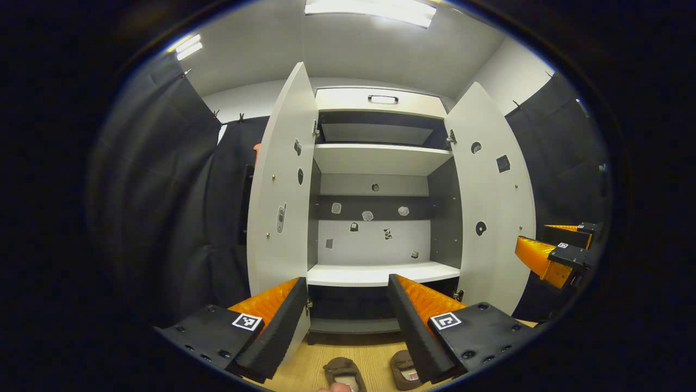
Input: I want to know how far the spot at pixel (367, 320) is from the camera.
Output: 49.0 centimeters
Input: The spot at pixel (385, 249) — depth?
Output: 75.3 centimeters
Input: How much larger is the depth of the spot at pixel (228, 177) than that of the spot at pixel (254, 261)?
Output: 68.8 centimeters
